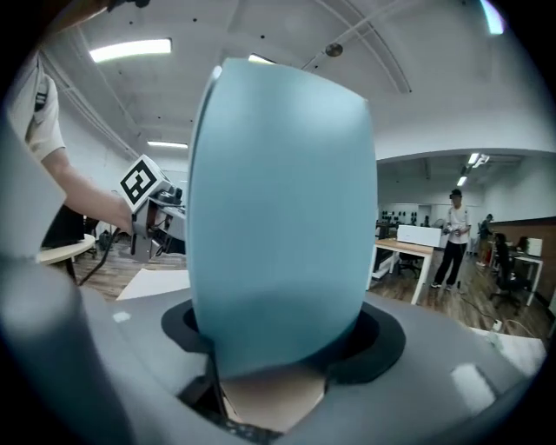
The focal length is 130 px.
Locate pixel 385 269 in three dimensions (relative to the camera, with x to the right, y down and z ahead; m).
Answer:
(2.026, 0.950, 2.046)

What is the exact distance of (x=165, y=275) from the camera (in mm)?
409

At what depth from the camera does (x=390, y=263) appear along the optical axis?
2.318 m

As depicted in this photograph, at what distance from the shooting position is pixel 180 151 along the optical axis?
3.665m

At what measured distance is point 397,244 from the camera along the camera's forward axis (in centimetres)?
142.3

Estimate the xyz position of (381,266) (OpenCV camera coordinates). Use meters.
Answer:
(2.081, 0.937, 2.215)

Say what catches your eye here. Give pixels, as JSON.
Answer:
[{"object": "box", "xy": [278, 217]}]

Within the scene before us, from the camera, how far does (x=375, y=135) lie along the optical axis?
1.850 m

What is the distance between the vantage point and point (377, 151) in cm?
187.5

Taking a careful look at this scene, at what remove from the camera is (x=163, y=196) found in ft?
0.516

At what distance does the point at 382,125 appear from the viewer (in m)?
1.702

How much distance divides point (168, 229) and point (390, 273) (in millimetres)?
3215
